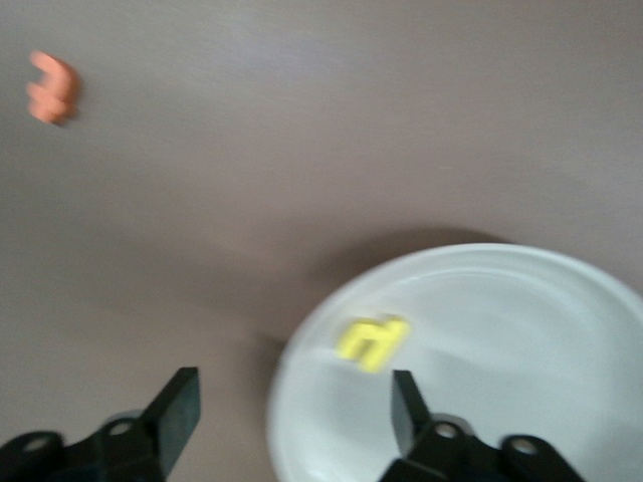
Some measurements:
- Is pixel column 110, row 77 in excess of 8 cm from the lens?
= Yes.
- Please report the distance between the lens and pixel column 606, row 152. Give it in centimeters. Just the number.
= 18.0
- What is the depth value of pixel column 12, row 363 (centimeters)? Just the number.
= 23.7
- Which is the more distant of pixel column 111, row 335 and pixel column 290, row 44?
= pixel column 111, row 335
